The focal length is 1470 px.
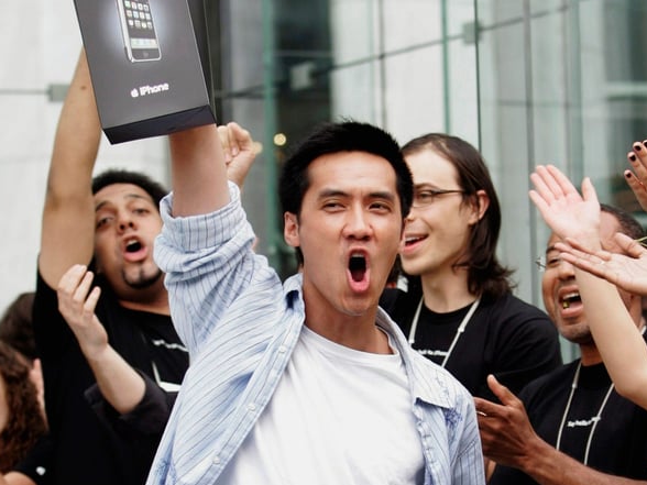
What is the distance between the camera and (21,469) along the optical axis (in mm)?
4620

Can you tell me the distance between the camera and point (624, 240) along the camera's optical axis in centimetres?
296

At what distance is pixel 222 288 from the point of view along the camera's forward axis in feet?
9.56

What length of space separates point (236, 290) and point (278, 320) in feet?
0.40

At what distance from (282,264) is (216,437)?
5.02m

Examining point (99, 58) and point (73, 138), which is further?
point (73, 138)

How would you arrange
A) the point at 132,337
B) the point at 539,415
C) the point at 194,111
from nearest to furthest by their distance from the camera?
the point at 194,111, the point at 539,415, the point at 132,337

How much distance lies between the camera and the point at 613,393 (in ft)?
11.5

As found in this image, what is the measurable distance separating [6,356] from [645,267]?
280cm

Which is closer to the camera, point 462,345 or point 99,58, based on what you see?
point 99,58

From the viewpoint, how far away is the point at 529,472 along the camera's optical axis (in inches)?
129

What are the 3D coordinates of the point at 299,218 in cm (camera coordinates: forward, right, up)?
(299, -5, 5)

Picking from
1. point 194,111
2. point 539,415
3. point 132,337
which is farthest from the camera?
point 132,337

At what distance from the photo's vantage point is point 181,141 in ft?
9.39

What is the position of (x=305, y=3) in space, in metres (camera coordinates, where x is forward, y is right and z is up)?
(7.90, -0.10, 1.29)

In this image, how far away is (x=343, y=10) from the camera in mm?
7603

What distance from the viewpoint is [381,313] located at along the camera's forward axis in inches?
120

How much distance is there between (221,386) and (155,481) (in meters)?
0.22

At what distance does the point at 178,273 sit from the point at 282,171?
34 cm

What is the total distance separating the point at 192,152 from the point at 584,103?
89.8 inches

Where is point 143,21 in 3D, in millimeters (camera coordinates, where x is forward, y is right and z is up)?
(2709, -331, 407)

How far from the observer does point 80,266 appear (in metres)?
4.04

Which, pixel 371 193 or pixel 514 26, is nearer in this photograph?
pixel 371 193
